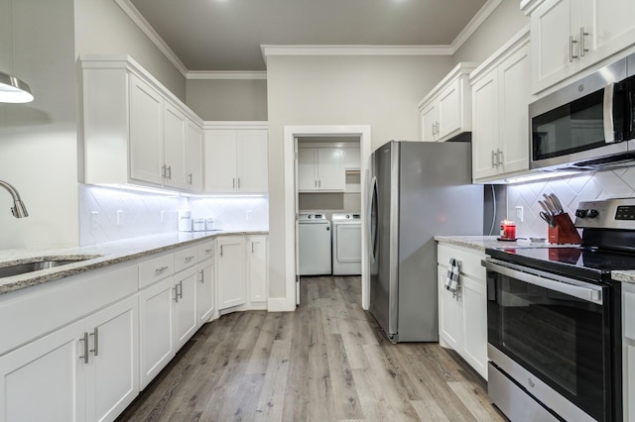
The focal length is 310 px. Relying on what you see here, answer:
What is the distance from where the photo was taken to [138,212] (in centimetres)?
289

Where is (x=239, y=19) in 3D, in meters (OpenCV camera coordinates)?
(-0.73, -1.80, 2.95)

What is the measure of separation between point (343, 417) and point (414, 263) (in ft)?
4.33

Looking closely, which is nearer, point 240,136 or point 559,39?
point 559,39

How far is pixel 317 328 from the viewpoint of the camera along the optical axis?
9.84ft

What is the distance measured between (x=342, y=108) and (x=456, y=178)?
1566 millimetres

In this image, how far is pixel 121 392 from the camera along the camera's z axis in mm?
1634

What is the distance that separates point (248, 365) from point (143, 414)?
0.73 m

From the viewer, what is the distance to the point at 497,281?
171 cm

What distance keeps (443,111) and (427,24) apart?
93cm

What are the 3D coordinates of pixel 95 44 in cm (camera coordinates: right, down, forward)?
(-163, -123, 231)

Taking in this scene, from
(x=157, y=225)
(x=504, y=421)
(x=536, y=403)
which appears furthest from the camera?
(x=157, y=225)

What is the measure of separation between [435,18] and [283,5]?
1.44 m

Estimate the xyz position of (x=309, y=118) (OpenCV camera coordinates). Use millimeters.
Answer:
(-94, -1038, 3523)

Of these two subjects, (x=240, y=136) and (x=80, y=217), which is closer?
(x=80, y=217)

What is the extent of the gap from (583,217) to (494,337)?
787mm

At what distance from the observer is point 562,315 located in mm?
1284

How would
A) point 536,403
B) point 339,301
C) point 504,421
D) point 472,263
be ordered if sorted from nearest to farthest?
point 536,403
point 504,421
point 472,263
point 339,301

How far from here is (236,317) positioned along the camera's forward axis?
333cm

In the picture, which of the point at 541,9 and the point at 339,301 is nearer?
the point at 541,9

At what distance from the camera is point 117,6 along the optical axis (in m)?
2.61

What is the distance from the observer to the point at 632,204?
142cm

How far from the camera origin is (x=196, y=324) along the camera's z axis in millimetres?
2754
